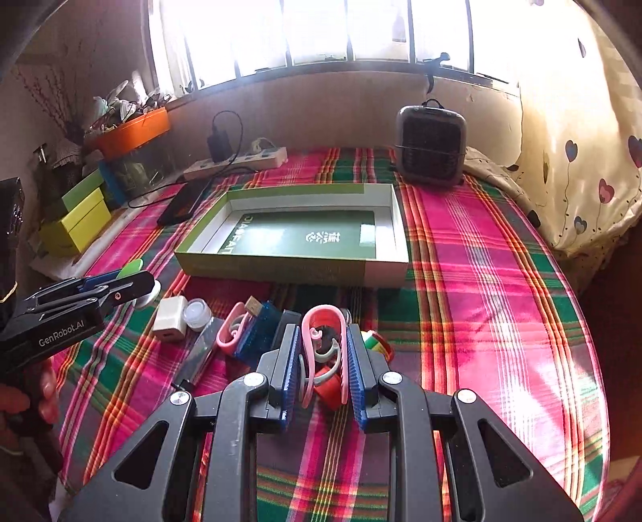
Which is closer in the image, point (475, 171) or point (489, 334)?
point (489, 334)

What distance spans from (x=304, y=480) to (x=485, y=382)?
150 millimetres

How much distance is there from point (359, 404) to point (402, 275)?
160 mm

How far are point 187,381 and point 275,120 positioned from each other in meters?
0.575

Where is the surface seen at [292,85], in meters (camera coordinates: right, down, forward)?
(-0.063, -0.426, 0.455)

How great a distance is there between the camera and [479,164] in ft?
1.330

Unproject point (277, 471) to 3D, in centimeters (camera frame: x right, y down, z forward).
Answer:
(-2.8, 13.4, 12.2)

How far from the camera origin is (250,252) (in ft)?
0.923

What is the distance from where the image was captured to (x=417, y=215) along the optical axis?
30.8cm

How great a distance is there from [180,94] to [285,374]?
0.796m

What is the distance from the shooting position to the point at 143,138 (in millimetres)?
448

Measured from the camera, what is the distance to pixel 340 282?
0.230 m

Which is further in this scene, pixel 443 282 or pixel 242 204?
pixel 242 204

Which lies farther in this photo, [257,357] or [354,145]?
[354,145]

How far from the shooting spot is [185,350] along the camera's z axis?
196mm

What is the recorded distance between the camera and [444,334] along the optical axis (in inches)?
7.23

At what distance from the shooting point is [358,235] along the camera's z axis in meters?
0.285

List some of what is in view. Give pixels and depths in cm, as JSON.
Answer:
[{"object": "pink clip", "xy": [321, 321], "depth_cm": 12.8}, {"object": "small white jar", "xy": [199, 313], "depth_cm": 20.5}, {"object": "green box", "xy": [289, 266], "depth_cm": 22.5}, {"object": "green-capped knob", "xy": [134, 266], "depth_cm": 16.2}, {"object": "white charger block", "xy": [171, 319], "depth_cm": 19.9}]
